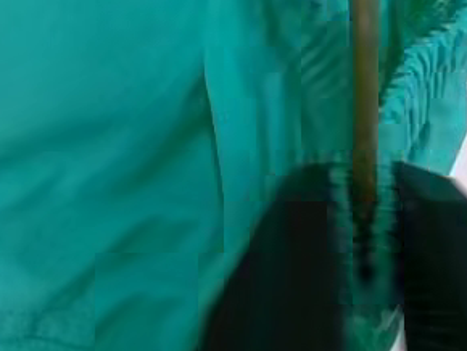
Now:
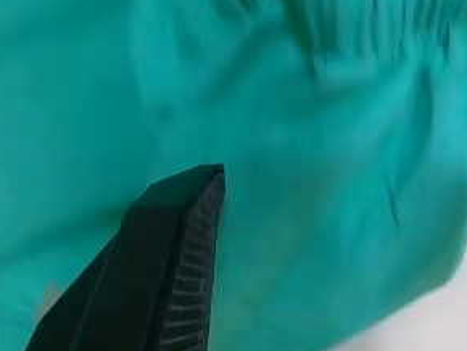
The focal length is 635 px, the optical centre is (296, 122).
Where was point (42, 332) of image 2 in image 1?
on the gripper
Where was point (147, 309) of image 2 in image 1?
on the gripper
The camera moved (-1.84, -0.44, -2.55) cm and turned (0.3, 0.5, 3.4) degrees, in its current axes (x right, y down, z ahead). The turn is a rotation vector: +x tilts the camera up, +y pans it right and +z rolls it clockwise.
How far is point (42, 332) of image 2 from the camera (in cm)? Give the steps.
Same point in image 1: it moves with the camera, so can't triangulate
Depth by eye ~ 6.6 cm
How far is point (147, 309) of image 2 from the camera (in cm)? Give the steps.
Same point in image 1: it moves with the camera, so can't triangulate
Depth by eye ~ 6.5 cm
